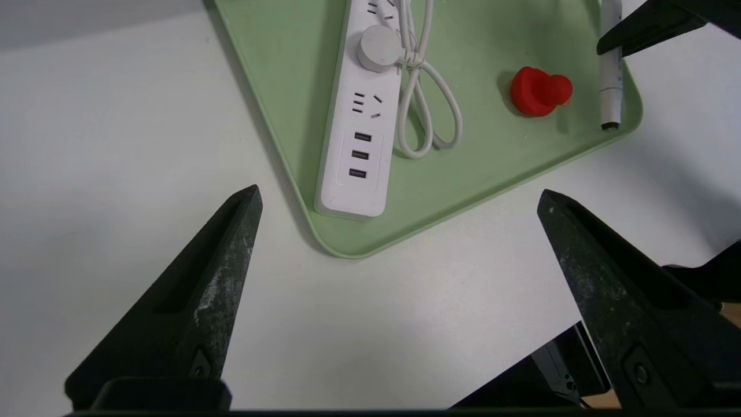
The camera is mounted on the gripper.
Could you tell me the width of the small red rubber duck @ [541, 90] (inches)? Approximately 2.0 inches.
